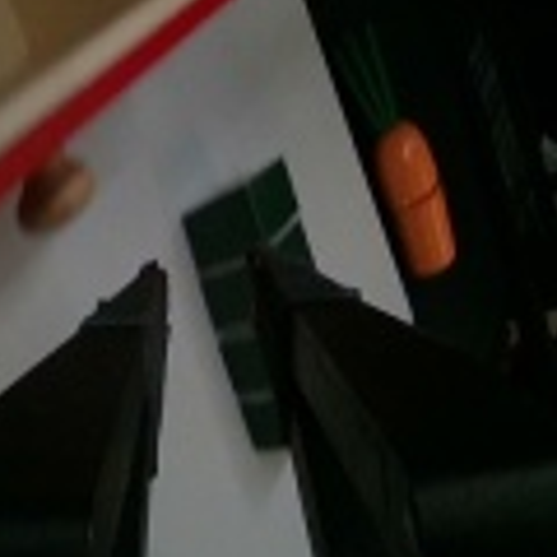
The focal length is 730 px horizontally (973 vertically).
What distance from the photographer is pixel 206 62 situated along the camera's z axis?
0.324 meters

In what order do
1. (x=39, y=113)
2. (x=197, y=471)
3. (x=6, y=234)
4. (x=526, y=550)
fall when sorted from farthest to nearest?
(x=197, y=471) > (x=6, y=234) > (x=39, y=113) > (x=526, y=550)

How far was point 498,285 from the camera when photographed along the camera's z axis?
24.24 inches

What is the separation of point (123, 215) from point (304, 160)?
0.453 feet

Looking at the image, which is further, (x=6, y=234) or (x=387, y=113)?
(x=387, y=113)

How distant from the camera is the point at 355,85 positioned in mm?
431

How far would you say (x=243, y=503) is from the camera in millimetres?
308

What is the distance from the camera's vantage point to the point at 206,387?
0.976 ft

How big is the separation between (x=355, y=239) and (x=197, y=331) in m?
0.148

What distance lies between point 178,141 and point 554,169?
552mm

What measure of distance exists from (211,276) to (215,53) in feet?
0.276

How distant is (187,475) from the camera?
0.283 m

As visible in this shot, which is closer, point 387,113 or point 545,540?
point 545,540

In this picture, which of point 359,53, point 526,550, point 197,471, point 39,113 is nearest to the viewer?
point 526,550

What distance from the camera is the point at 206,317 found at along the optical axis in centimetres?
30.2

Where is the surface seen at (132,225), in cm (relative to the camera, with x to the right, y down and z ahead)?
(-5.6, -1.5, 27.3)

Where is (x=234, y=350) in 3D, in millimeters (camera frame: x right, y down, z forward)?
(-19, 22, 302)

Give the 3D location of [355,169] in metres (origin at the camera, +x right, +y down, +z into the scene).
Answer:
(0.044, -0.048, 0.431)

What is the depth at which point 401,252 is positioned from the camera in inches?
18.55

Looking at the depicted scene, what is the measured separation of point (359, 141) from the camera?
0.443m

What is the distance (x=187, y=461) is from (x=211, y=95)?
0.121m

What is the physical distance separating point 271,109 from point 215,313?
3.94 inches

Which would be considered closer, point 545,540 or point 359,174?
point 545,540
